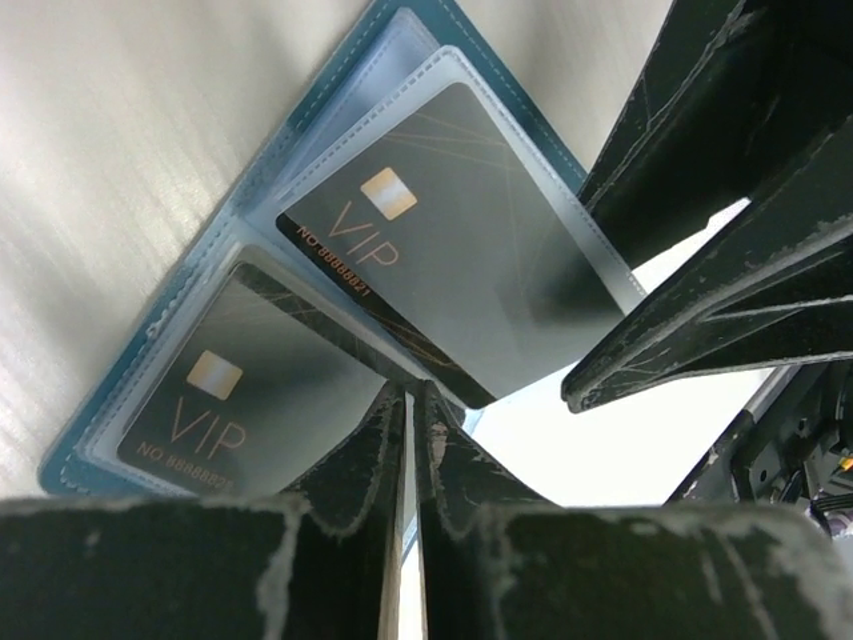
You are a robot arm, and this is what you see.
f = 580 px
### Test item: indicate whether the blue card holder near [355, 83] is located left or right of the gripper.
Going by the photo, left.

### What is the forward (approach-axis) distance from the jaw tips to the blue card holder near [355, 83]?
6.5 cm.

